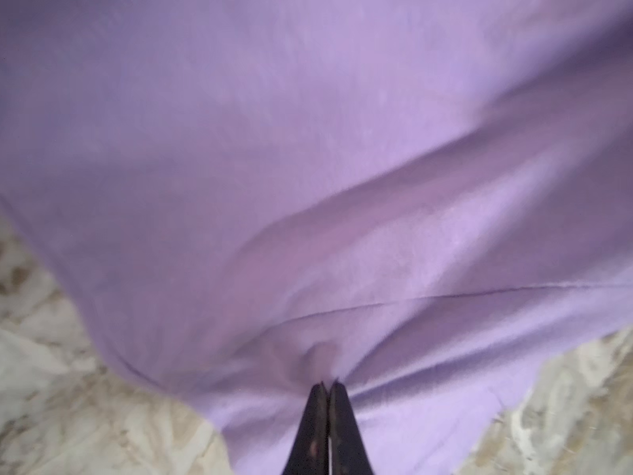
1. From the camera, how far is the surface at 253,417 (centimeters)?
The camera is 10.4 centimeters from the surface at 253,417.
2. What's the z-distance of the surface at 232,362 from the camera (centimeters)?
The surface at 232,362 sits about 9.8 centimeters away.
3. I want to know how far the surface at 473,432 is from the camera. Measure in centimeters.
Roughly 13.4 centimeters.
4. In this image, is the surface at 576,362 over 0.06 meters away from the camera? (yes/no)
Yes.
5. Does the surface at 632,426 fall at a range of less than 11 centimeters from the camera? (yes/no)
No.
